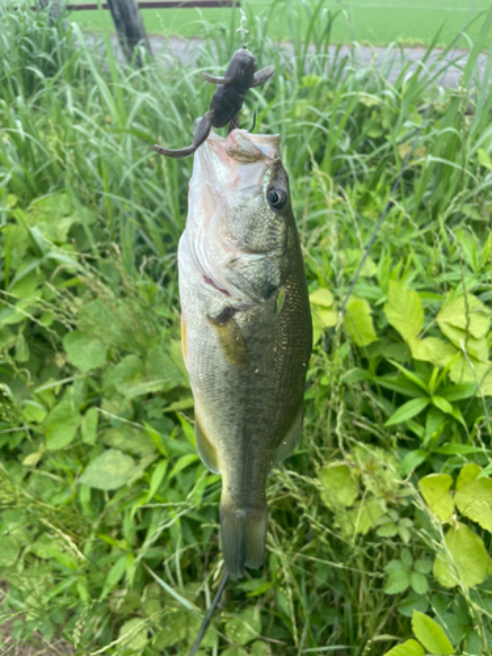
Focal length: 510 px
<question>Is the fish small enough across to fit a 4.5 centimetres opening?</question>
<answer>nope</answer>
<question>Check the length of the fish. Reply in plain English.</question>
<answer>I'd put the fish at 31.2 centimetres.</answer>
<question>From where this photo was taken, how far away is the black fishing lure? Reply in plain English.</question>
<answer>Depth: 31.8 centimetres.</answer>
